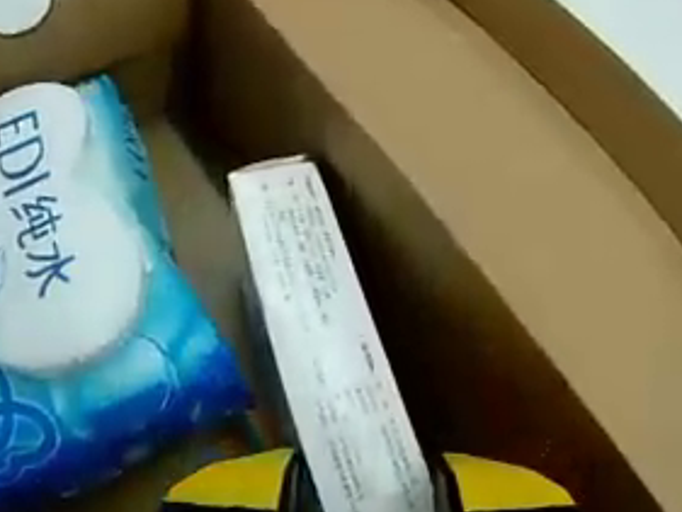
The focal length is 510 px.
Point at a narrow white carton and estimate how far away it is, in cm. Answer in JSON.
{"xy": [353, 428], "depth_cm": 11.8}
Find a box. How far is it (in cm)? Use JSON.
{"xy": [595, 319], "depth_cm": 12.5}
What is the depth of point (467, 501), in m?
0.085
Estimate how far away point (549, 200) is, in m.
0.157
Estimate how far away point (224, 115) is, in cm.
20.5
